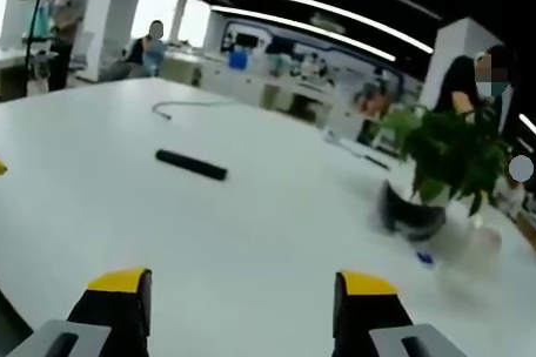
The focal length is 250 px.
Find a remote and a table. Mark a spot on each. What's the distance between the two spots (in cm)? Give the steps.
Remote: at (191, 163), depth: about 48.6 cm
Table: at (250, 237), depth: about 34.7 cm
Offset across the image: about 15.2 cm
Depth offset = 48.6 - 34.7 = 13.9 cm
Distance = sqrt(offset across the image^2 + depth offset^2) = sqrt(15.2^2 + 13.9^2) = 20.6 cm
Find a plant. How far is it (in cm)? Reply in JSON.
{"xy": [442, 167], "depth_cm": 39.6}
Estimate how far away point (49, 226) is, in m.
0.245
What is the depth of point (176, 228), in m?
0.326
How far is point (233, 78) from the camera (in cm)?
285.8
